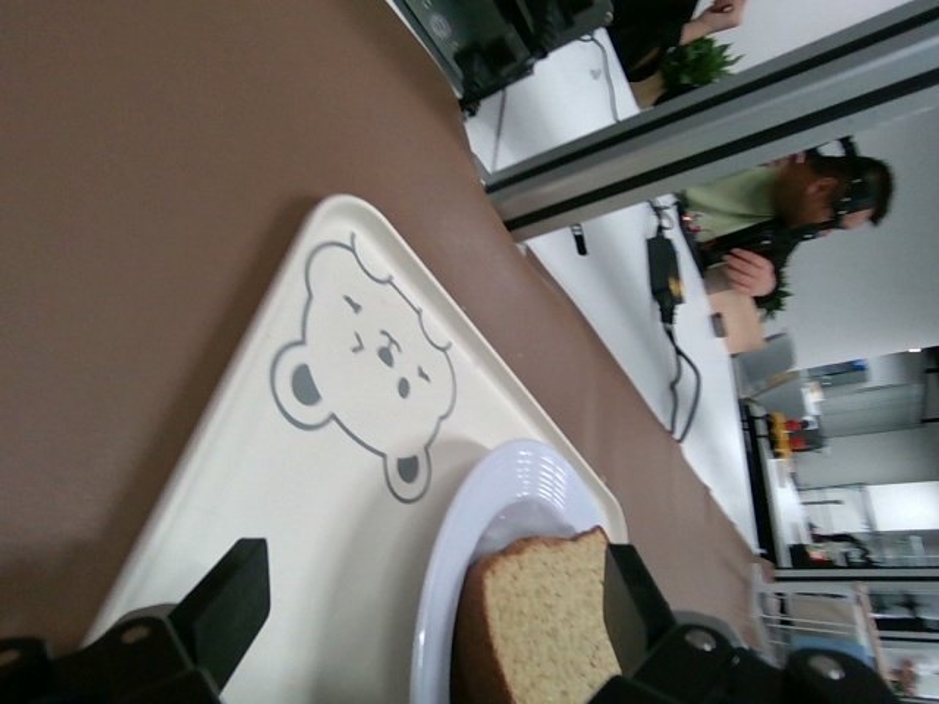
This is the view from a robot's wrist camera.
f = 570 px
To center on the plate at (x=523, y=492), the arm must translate right.
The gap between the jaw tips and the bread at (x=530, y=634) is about 9.6 centimeters.
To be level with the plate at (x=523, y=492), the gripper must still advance 13.0 centimeters.
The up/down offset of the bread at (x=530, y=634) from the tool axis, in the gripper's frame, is 5.9 centimeters down.
